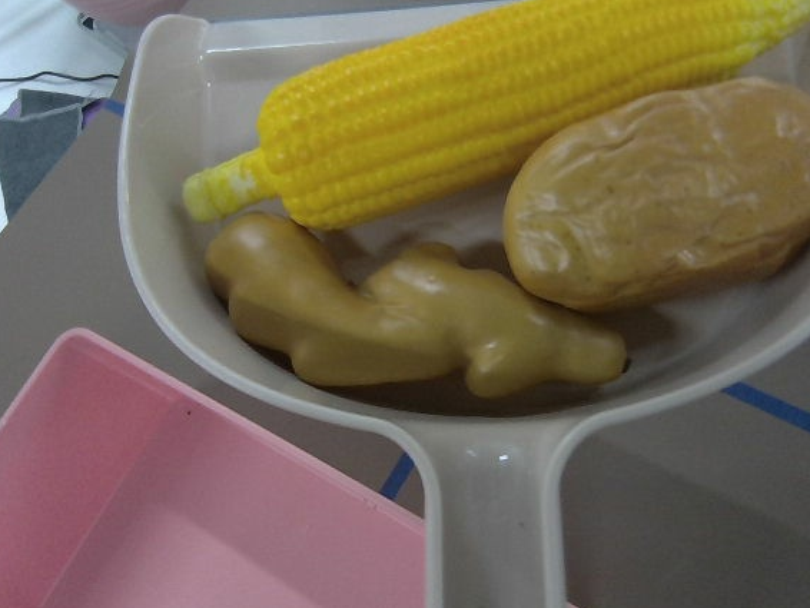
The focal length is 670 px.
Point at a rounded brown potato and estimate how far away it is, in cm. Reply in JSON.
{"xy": [674, 193], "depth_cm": 15.5}
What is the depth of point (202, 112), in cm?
21.3
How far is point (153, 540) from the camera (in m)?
0.41
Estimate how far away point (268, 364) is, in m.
0.17
